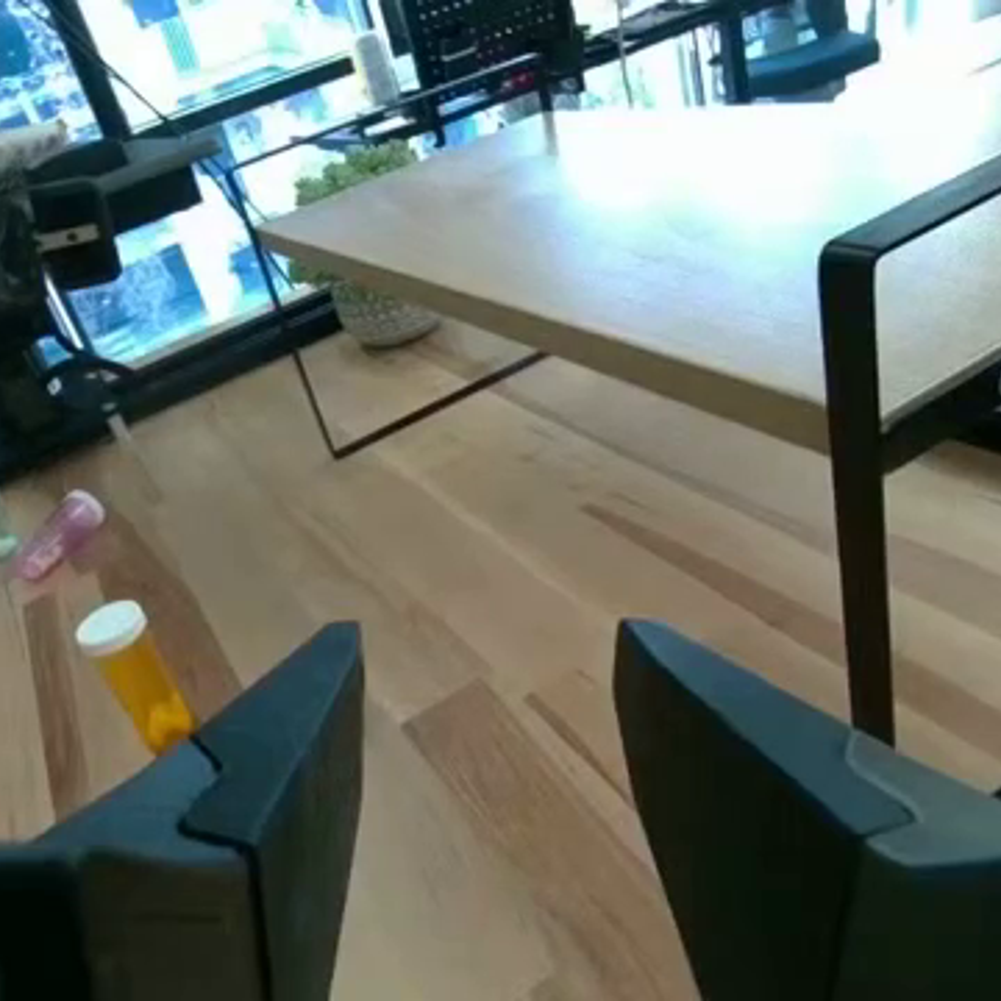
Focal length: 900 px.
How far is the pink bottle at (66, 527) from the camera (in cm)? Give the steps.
True size: about 6.5 cm
Endpoints: (19, 575), (96, 498)
Apparent size = sqrt((96 - 19)^2 + (575 - 498)^2) = 109 px
Depth = focal length * true size / apparent size = 900 * 6.5 / 109 = 53.7 cm
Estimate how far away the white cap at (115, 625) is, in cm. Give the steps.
True size: about 2.5 cm
Endpoints: (81, 648), (139, 610)
Apparent size = sqrt((139 - 81)^2 + (648 - 610)^2) = 69 px
Depth = focal length * true size / apparent size = 900 * 2.5 / 69 = 32.6 cm
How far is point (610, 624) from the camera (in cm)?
35.8
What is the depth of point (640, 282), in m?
0.25
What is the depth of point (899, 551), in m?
0.35
